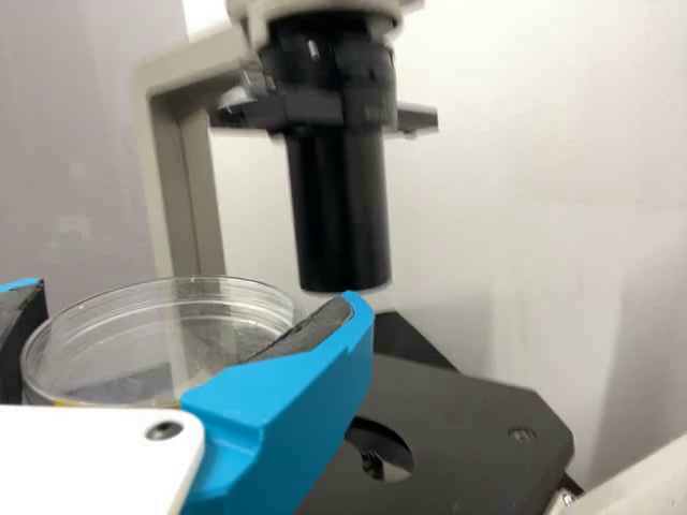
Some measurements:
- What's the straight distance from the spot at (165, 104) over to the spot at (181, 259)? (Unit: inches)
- I'd say 3.9 inches.
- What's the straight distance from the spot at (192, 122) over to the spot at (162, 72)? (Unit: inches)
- I'd say 1.5 inches.
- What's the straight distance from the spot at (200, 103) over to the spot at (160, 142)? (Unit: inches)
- I'd say 1.4 inches.
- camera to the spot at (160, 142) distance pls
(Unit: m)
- The spot at (160, 142) sits about 0.309 metres away.
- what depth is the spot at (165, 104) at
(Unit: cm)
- 30.7 centimetres, roughly.
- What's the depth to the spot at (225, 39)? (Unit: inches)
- Roughly 10.2 inches from the viewpoint.
